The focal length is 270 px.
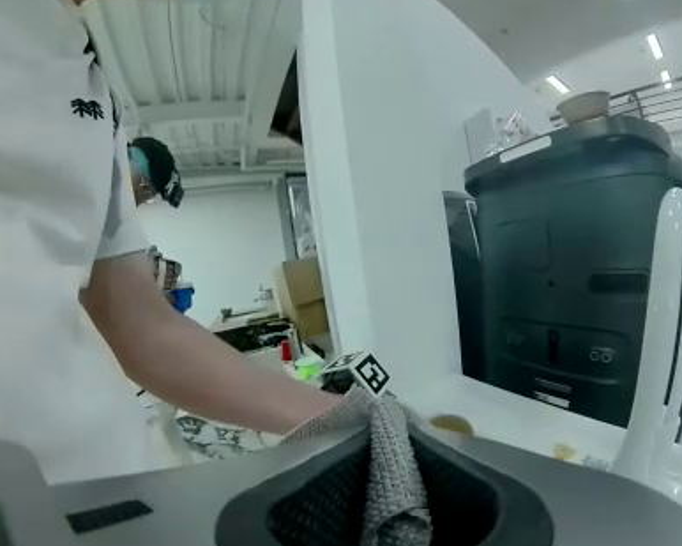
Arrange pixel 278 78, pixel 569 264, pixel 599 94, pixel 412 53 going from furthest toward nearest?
pixel 278 78 → pixel 412 53 → pixel 569 264 → pixel 599 94

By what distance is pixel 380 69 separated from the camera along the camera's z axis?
550mm

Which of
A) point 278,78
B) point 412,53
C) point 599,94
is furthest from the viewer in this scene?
point 278,78

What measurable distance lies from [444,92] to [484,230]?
5.741 ft

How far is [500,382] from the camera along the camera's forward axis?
641mm

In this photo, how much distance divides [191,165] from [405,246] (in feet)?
12.157

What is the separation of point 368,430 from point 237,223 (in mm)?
3609

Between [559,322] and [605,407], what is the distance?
22.4 cm

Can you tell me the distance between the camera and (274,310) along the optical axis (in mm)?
1984

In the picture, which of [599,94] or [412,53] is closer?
[599,94]

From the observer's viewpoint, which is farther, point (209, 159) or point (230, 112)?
point (209, 159)

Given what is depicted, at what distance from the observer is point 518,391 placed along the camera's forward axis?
0.582 meters

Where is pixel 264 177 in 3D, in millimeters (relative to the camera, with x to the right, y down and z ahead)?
(-1016, -1238, 3448)

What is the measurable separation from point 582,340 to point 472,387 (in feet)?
0.889

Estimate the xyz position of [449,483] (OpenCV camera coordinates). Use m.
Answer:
(0.030, 0.063, 0.061)

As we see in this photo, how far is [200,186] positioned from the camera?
3.250 m

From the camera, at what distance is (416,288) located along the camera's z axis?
0.564m

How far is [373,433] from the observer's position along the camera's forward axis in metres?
0.093

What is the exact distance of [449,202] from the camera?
101.3 cm

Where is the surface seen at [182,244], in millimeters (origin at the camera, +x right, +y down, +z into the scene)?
(-1974, -369, 3213)

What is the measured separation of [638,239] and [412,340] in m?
0.512

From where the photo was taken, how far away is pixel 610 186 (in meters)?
0.350

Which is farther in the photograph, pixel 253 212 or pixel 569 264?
pixel 253 212
